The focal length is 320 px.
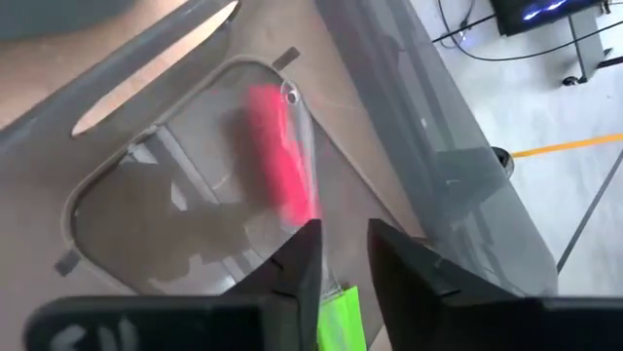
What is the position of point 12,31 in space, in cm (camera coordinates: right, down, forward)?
(-9.9, -4.8, 10.3)

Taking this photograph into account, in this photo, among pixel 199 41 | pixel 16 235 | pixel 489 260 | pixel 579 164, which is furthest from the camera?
pixel 579 164

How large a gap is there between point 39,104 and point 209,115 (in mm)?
62

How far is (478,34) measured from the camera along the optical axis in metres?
1.744

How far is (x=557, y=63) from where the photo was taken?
224.6cm

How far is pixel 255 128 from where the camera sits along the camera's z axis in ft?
0.519

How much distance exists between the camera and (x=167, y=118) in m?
0.139

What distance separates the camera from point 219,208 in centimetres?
14.8

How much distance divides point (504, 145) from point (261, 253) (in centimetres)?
208.8

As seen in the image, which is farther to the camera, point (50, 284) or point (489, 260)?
point (489, 260)

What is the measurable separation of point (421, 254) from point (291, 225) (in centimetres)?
9.8

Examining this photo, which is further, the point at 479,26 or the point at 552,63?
the point at 552,63

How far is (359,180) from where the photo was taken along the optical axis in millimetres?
191

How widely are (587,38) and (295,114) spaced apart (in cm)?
298.5

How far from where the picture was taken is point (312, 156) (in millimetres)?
174

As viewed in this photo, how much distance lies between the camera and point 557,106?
2.236 m

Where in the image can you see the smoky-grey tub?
(419,108)

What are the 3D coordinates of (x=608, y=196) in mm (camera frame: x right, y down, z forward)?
(2569, 167, 2709)
